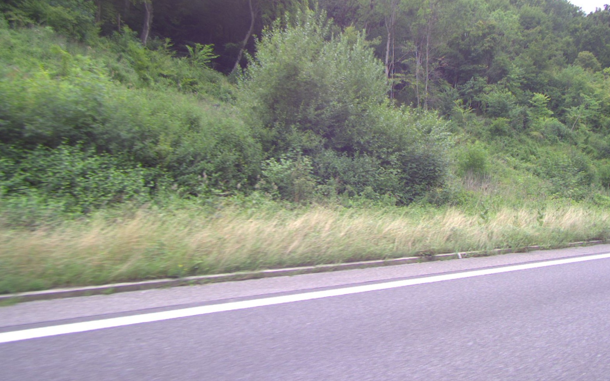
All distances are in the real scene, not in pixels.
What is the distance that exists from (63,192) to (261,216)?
13.9 feet

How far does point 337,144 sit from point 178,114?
6059 millimetres

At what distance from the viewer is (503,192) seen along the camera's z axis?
18561 mm

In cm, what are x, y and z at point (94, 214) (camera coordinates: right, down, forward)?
(-419, 47, 795)

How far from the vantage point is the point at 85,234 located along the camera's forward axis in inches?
254

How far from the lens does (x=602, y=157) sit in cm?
5601

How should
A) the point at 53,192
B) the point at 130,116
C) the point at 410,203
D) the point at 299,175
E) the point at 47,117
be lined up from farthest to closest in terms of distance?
the point at 410,203 > the point at 299,175 > the point at 130,116 > the point at 47,117 > the point at 53,192

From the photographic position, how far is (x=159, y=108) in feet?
39.5

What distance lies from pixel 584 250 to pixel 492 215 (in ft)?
9.69

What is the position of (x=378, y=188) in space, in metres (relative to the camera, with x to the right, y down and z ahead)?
(2.69, -0.08, 13.90)

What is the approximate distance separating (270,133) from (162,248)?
8.15 metres

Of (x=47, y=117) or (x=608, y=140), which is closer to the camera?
(x=47, y=117)

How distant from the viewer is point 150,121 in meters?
11.0

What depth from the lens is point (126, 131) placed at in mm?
9720

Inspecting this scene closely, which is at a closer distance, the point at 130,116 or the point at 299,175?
the point at 130,116

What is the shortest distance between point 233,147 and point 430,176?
816 cm

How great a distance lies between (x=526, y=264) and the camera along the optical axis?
7.85 meters

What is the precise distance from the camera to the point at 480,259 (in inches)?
338

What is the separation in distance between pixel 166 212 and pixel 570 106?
2834 inches

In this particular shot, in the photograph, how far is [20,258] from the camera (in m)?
5.59

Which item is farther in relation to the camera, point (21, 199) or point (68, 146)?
point (68, 146)

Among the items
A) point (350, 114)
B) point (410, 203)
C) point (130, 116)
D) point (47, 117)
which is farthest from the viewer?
point (350, 114)

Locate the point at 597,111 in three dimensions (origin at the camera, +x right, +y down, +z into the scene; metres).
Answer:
(55.31, -14.39, 69.60)
